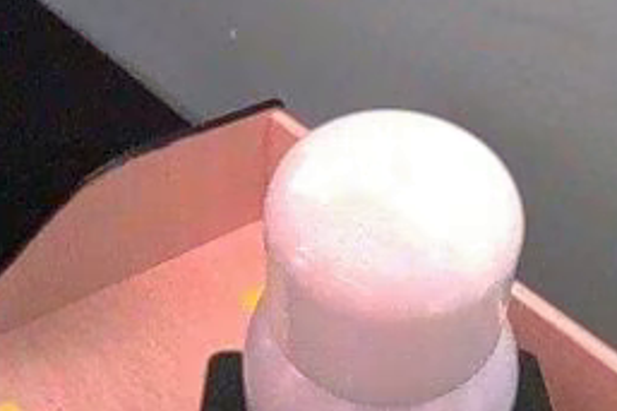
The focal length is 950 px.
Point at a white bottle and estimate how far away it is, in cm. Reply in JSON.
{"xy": [378, 354], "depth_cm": 11.7}
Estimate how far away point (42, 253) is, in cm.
33.4
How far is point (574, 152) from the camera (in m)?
0.391
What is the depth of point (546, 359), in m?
0.293
